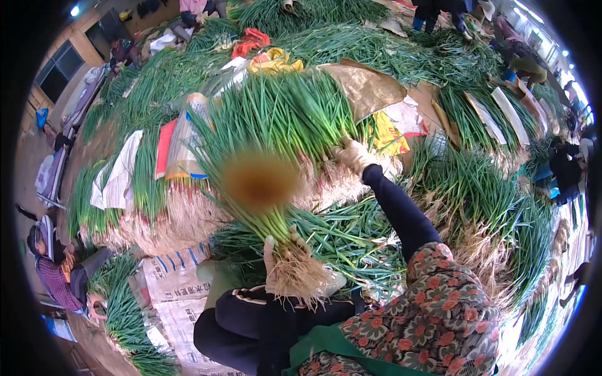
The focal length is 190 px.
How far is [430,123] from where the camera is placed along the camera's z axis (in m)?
0.985

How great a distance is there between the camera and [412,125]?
961mm

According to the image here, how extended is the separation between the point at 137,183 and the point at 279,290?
77.7 cm

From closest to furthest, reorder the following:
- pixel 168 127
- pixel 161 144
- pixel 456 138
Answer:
pixel 161 144
pixel 168 127
pixel 456 138

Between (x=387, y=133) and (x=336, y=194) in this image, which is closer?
(x=336, y=194)

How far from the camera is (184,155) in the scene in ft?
1.943

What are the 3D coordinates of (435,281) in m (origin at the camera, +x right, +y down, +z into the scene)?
(0.173, 0.126, 0.196)

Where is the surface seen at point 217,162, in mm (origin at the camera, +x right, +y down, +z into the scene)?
(-322, -92, 628)

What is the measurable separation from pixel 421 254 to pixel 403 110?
3.294 ft

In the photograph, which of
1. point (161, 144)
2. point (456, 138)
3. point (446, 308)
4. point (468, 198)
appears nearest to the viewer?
point (446, 308)

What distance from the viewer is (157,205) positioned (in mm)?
599

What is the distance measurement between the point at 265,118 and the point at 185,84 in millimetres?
1136

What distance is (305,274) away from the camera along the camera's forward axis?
321 millimetres

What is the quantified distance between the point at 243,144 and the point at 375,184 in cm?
47.8

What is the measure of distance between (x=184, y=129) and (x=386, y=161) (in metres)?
0.804

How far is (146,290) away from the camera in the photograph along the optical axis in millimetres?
661

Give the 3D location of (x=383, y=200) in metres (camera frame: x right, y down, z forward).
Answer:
(0.170, 0.026, 0.408)

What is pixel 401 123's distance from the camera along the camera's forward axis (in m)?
0.957

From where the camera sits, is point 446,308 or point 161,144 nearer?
point 446,308

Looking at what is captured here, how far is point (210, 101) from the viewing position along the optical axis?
0.694m

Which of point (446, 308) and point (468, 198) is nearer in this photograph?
point (446, 308)

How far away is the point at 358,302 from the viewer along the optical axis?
42.2 centimetres

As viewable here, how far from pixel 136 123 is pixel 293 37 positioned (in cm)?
156.9
